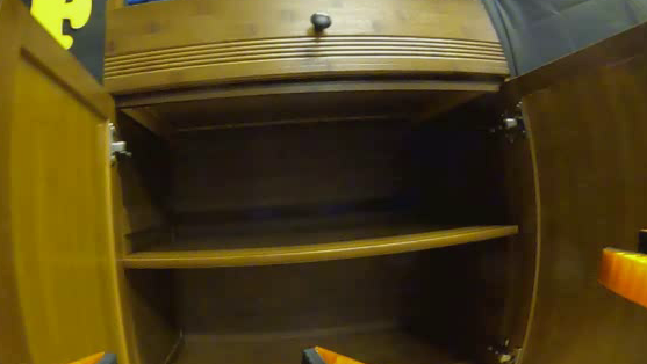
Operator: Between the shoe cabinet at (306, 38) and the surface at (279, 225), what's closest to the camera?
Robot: The shoe cabinet at (306, 38).
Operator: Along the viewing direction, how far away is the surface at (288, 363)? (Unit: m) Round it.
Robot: Around 0.66 m.
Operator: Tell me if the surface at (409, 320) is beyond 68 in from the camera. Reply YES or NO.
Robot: NO.
